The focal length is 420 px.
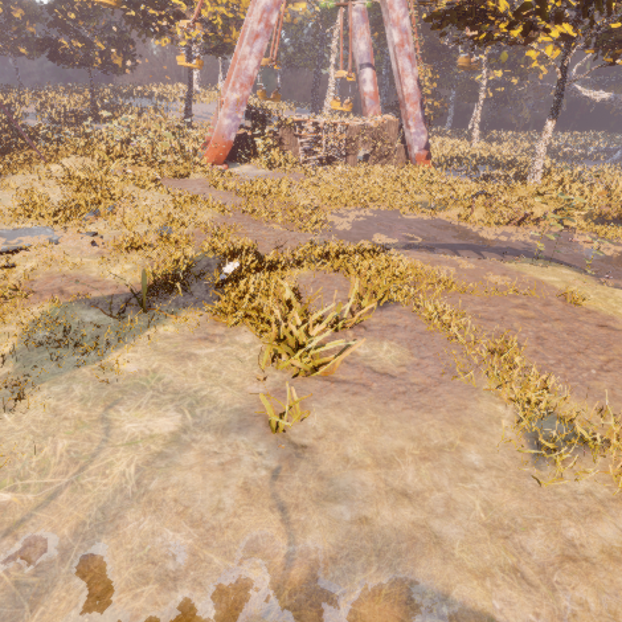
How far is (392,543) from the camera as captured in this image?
435cm

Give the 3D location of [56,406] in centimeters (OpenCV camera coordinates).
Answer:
(-325, 121, 559)

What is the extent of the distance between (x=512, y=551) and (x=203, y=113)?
56.1m

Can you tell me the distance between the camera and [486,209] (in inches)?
808

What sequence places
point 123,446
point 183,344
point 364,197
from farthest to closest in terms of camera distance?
point 364,197
point 183,344
point 123,446

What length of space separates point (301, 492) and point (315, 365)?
199 centimetres

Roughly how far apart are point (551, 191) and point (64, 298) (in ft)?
75.3

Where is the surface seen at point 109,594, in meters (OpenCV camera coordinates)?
(-1.73, 2.44, 3.82)

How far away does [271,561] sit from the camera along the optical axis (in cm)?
418

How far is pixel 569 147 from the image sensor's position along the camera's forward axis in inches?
2466

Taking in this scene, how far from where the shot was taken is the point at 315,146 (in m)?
28.8

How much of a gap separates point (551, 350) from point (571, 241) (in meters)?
12.7

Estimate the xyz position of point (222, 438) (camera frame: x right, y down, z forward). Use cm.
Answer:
(-108, 157, 536)

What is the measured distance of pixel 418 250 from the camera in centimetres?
1509

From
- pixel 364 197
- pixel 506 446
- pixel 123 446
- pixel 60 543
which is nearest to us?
pixel 60 543

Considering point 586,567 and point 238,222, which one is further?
point 238,222

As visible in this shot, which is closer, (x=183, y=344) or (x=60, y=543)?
(x=60, y=543)

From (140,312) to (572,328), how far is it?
8.85m

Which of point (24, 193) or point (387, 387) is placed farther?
point (24, 193)

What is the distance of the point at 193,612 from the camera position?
374 cm

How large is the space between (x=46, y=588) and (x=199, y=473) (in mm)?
1565

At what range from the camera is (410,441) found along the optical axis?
5.63 meters

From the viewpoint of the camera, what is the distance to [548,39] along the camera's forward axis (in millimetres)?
18512
